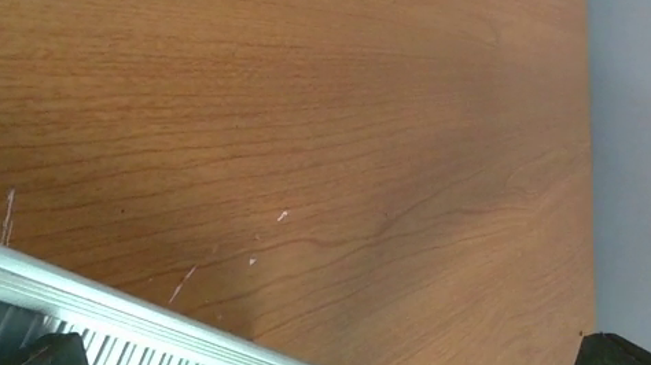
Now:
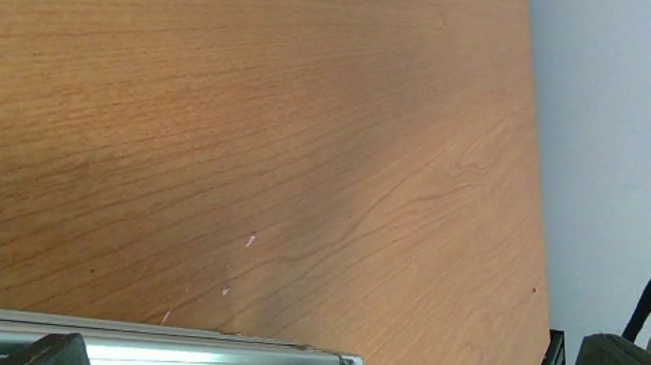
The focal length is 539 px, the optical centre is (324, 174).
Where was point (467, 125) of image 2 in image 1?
[516, 146]
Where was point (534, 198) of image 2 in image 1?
[586, 237]
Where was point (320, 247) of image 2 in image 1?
[353, 238]
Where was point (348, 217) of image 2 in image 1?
[384, 213]
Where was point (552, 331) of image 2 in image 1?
out of view
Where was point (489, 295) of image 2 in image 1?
[531, 329]
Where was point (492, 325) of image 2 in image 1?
[532, 362]
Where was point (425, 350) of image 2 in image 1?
out of view
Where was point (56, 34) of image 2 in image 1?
out of view
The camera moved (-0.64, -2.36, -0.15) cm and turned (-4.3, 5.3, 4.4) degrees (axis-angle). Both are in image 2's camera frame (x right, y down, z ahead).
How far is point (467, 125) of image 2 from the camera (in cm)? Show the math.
Same point in image 1: (516, 146)
Lens distortion: small
With the camera's turn undone = (516, 146) rotated by (4.3, -5.3, -4.4) degrees = (459, 94)
Disparity in y = 94 - 125 = -31 px
Pixels from centre = 94 - 174 = -80 px
Depth = (focal length * move down - pixels from centre * move ahead) / disparity = (539 * (-2.36) - (-80) * (-0.15)) / (-31) = (-1272.04 - 12) / (-31) = -1284.04 / (-31) = 41.4 cm
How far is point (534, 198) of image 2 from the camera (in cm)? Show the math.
Same point in image 1: (586, 237)
Lens distortion: small
With the camera's turn undone = (586, 237) rotated by (4.3, -5.3, -4.4) degrees = (528, 177)
Disparity in y = 177 - 198 = -21 px
Pixels from centre = 177 - 174 = 3 px
Depth = (focal length * move down - pixels from centre * move ahead) / disparity = (539 * (-2.36) - 3 * (-0.15)) / (-21) = (-1272.04 - (-0.45)) / (-21) = -1271.59 / (-21) = 60.6 cm
